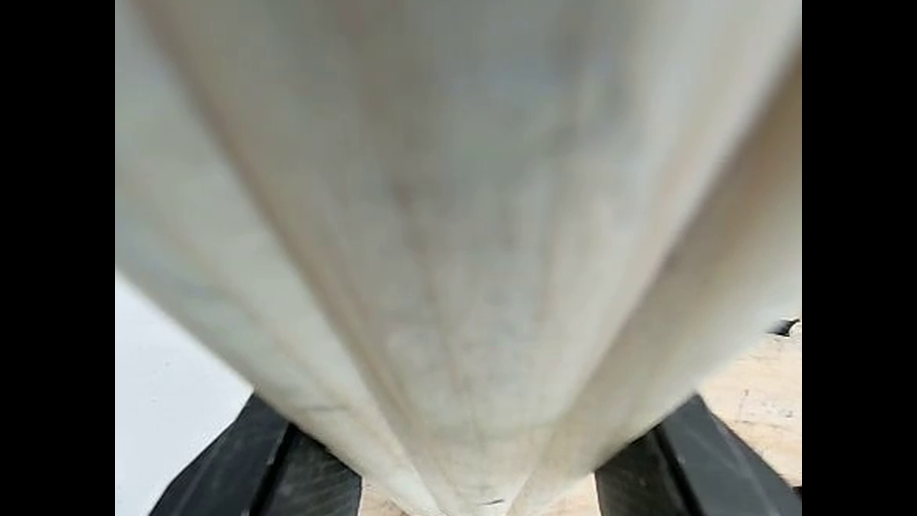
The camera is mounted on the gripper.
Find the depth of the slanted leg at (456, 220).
4.0 cm
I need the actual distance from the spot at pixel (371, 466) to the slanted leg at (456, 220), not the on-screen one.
4.9 cm
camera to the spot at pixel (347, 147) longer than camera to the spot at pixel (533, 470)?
no
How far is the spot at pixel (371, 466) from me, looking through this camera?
7.1 cm
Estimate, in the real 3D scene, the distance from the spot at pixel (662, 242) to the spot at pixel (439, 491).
5.9 cm
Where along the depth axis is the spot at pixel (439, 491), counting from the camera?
7.8 cm
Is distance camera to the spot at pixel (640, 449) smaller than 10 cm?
yes
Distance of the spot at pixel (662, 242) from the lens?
4.4 cm
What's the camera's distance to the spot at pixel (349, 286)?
4.6 cm
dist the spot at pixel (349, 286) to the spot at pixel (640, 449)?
4.5 cm
